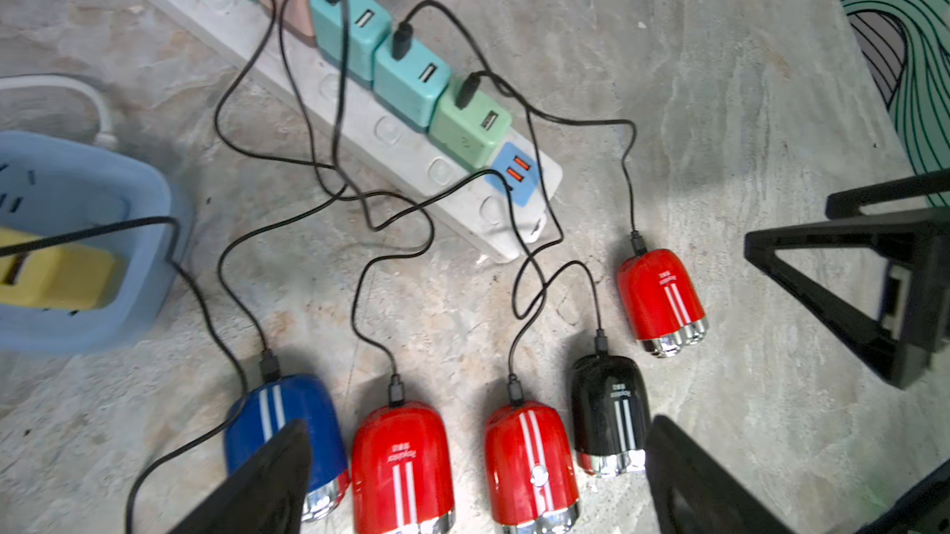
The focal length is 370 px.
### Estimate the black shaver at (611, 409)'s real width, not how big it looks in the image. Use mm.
Roughly 51 mm.

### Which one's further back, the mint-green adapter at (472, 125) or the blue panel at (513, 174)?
The blue panel is deeper.

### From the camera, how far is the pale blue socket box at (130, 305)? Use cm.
18.5 cm or so.

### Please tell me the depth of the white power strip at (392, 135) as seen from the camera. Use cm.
23.9 cm.

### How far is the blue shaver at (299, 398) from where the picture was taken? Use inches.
Depth: 7.9 in.

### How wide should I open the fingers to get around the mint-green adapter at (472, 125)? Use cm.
Somewhere near 4.2 cm.

